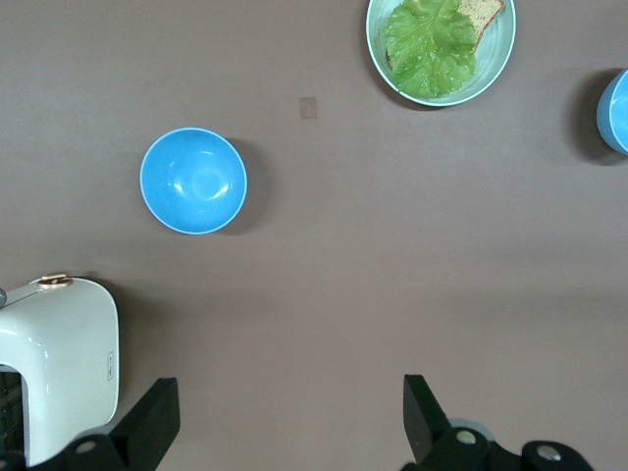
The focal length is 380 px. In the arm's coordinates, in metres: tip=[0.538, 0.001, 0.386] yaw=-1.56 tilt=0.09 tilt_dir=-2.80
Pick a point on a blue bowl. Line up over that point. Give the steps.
Blue bowl: at (192, 172)
Spot straight below the gripper: (301, 235)
Error right in the picture ≈ -0.148 m
Error up in the picture ≈ 0.095 m
Picture right, in the arm's axes = (cos(yaw), sin(yaw)) = (cos(-1.56), sin(-1.56)) = (0.011, -1.000)
Picture up, in the arm's axes = (-sin(yaw), cos(yaw)) = (1.000, 0.011)
Move = error right · picture right + error up · picture up = -0.148 · (0.011, -1.000) + 0.095 · (1.000, 0.011) = (0.093, 0.149) m
Target = tip + move = (0.538, 0.001) + (0.093, 0.149) = (0.631, 0.150) m
Distance to move = √(0.093² + 0.149²) = 0.176 m
Lined up before moving (within 0.02 m)? 0.176 ≥ 0.02, so no
